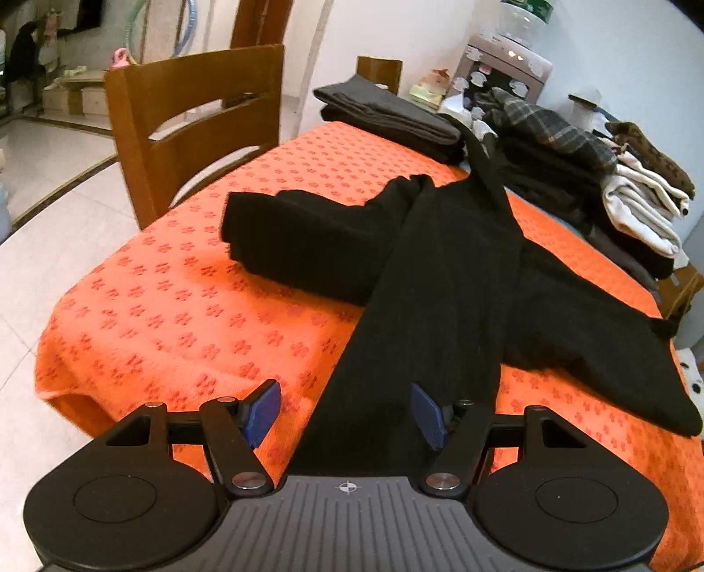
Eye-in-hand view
viewer distance to point (392, 232)	0.24 meters
point (550, 350) / point (94, 248) distance	1.61 meters
viewer distance to point (550, 350)	0.25 meters
est. distance point (486, 336) to point (550, 402)	0.09 meters
distance from camera to point (486, 336)	0.24 meters
camera depth of point (94, 248)	1.13 meters
point (137, 273) camera depth	0.20 meters
depth of point (198, 226)	0.25 meters
